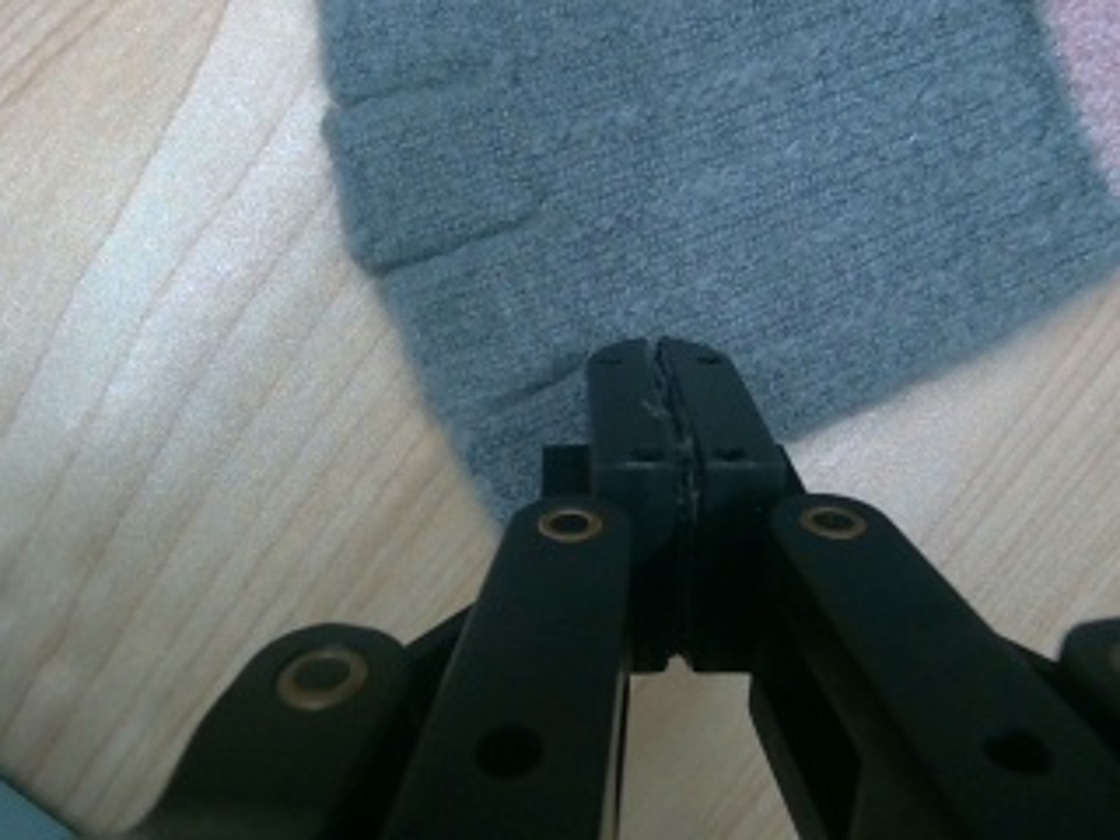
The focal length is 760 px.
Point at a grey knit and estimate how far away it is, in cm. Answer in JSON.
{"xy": [736, 159], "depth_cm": 11.5}
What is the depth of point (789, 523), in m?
0.08
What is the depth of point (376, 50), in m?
0.11
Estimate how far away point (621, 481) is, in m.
0.08
